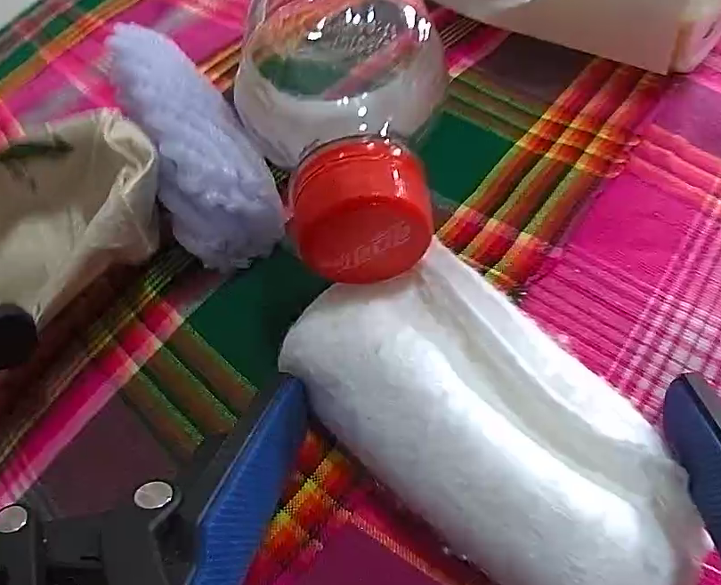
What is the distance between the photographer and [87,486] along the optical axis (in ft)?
0.421

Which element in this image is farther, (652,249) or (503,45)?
(503,45)

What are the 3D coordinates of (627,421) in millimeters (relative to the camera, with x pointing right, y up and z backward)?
(50, -26, -95)

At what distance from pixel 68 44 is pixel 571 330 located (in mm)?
310

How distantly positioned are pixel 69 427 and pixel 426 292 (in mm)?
108

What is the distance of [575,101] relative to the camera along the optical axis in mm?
170

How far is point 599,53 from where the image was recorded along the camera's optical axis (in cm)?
16.7

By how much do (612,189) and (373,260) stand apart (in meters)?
0.080

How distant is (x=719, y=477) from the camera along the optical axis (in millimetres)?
74

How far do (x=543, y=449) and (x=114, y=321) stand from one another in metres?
0.124

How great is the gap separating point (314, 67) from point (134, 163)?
0.055 m

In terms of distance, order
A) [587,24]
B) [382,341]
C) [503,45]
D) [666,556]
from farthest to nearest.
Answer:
[503,45] → [587,24] → [382,341] → [666,556]

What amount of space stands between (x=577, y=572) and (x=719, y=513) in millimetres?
27

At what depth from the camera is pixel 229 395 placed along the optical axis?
0.135 meters

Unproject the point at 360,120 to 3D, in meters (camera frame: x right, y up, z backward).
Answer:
(-0.001, 0.039, -0.123)

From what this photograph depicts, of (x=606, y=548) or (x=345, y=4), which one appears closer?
(x=606, y=548)

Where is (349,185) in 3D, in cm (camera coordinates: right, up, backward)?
(-0.3, 2.2, -11.2)

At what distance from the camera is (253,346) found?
14.2cm

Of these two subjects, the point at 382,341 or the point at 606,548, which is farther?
the point at 382,341

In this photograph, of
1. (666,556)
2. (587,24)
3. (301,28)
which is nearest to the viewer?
(666,556)

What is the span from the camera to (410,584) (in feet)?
0.339

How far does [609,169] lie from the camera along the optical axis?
5.94 inches

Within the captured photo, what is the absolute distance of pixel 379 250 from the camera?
11.6cm
